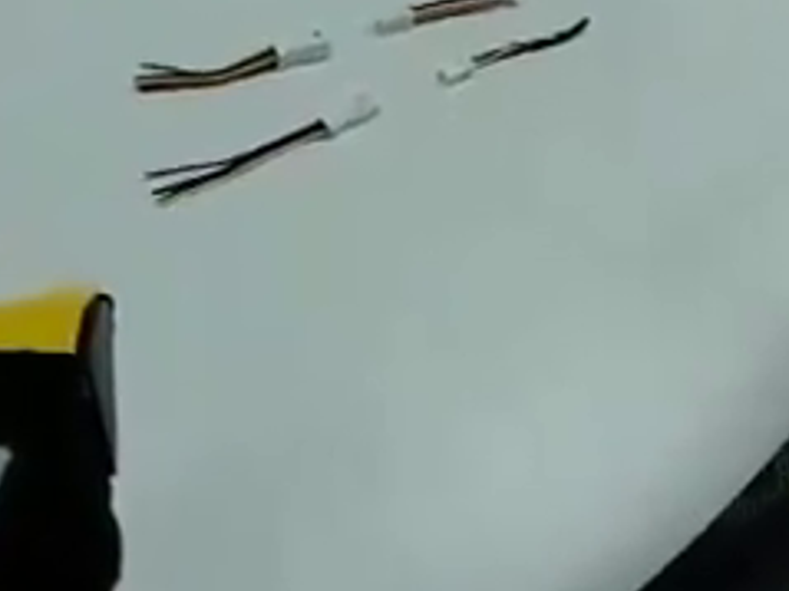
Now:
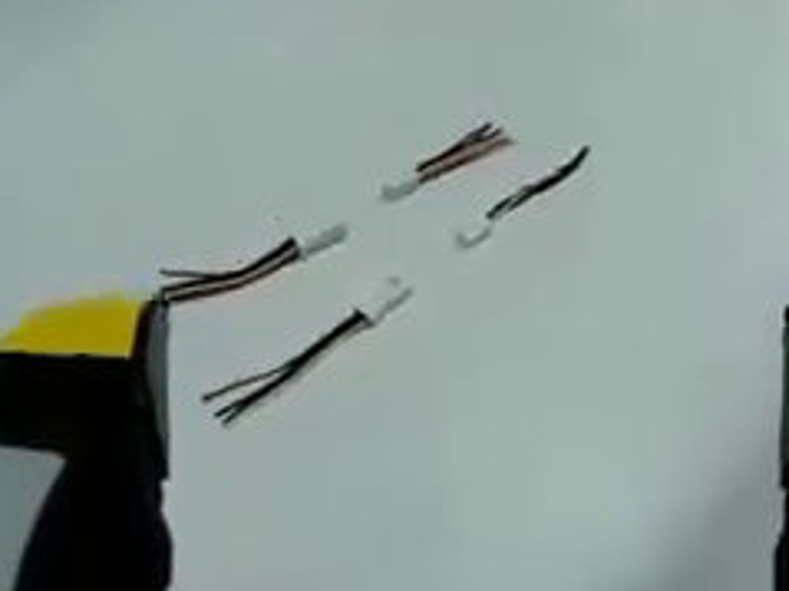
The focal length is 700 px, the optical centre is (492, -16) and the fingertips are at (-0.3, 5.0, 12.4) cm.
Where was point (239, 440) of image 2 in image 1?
[171, 218]
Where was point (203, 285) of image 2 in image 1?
[173, 78]
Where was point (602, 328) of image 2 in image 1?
[567, 182]
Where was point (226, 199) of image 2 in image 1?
[216, 14]
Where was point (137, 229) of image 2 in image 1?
[127, 28]
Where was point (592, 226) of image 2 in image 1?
[580, 91]
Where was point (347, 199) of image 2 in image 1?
[337, 24]
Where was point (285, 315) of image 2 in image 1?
[248, 117]
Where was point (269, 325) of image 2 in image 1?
[229, 123]
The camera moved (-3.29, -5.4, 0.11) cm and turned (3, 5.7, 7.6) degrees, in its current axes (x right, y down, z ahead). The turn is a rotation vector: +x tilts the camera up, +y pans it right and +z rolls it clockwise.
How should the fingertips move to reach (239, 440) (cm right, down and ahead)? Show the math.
Match in image 1: (171, 218)
Lens distortion: too large to triangulate
Depth by eye ≈ 20.5 cm
Right of the camera ≈ -9.3 cm
Down from the camera ≈ 16.8 cm
Offset = (right, down, depth) − fingertips = (-9.3, 16.8, 20.5) − (-0.3, 5.0, 12.4) = (-9.0, 11.8, 8.1) cm
Between the fingers? no
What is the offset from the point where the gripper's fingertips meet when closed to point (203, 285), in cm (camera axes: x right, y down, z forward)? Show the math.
Match in image 1: (173, 78)
Lens distortion: too large to triangulate
Depth by eye ≈ 26.7 cm
Right of the camera ≈ -12.7 cm
Down from the camera ≈ 13.2 cm
Offset = (right, down, depth) − fingertips = (-12.7, 13.2, 26.7) − (-0.3, 5.0, 12.4) = (-12.4, 8.2, 14.3) cm
Between the fingers? no
